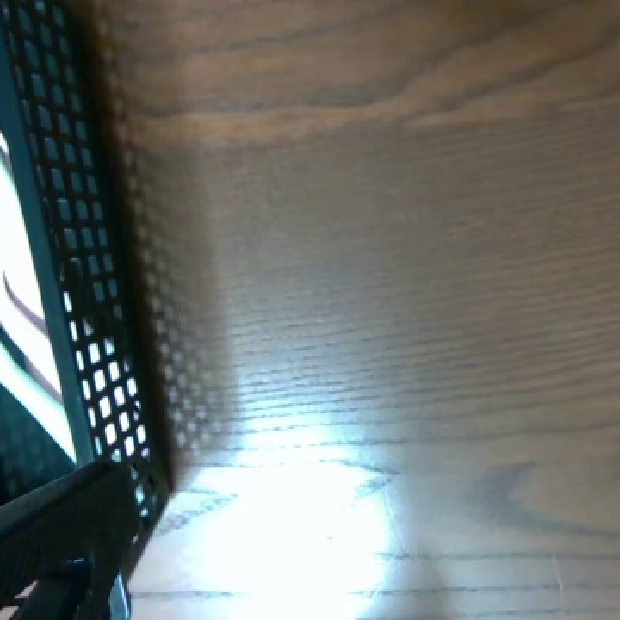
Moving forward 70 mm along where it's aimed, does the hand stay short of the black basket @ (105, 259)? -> Yep
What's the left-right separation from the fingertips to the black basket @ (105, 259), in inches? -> Left by 5.3 in
